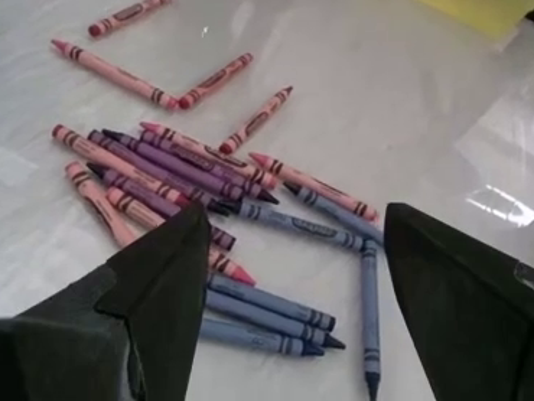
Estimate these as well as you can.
Picture a shutter sliding up over the image from the bottom. Which gets covered first: the purple crayon @ x=199, y=162 or the blue crayon @ x=222, y=284?
=> The blue crayon.
As a diptych made by cutting this image in two, which panel shows the pink crayon @ x=120, y=77, right or left?
=> Left.
Does dragging the pink crayon @ x=120, y=77 rightward take it away from the middle of the image?
=> No.
Reading the photo row by row from the top, which of the blue crayon @ x=222, y=284 or the purple crayon @ x=199, y=162 would you reach first?
=> The purple crayon.
